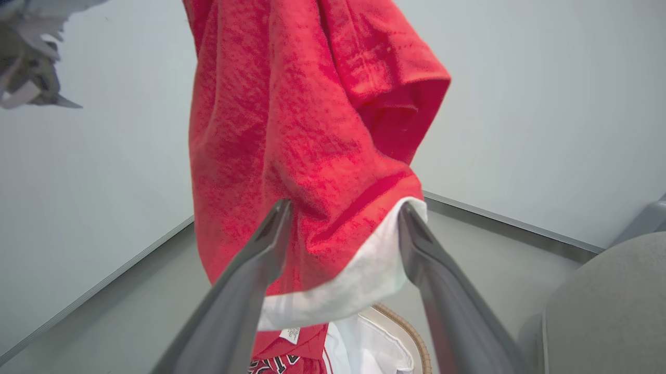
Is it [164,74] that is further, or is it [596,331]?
[164,74]

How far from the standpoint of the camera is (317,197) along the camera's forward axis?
10.6 centimetres

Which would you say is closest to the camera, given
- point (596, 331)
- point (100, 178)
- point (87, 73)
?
point (596, 331)

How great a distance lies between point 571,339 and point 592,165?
1.181 ft

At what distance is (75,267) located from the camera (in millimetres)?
450

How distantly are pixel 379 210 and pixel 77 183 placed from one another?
54.8 centimetres

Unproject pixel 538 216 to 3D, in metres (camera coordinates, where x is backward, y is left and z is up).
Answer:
(-0.595, -0.490, -0.073)

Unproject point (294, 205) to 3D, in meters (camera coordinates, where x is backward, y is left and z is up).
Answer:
(-0.115, 0.017, -0.009)

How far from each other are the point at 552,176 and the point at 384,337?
0.489 m

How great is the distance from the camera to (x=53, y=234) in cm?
40.9

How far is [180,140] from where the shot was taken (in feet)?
1.811

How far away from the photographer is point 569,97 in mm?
451

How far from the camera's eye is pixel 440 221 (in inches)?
29.09

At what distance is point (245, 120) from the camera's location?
0.121 m

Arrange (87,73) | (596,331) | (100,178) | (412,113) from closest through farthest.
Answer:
(412,113) < (596,331) < (87,73) < (100,178)

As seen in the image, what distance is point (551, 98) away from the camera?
1.530 ft

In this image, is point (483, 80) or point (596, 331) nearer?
point (596, 331)

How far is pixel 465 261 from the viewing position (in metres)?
0.627

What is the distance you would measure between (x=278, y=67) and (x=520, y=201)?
0.689 metres

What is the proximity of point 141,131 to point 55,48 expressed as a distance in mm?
171

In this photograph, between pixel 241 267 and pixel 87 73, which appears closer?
pixel 241 267

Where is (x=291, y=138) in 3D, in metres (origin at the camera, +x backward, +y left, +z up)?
(-0.104, 0.017, 0.020)
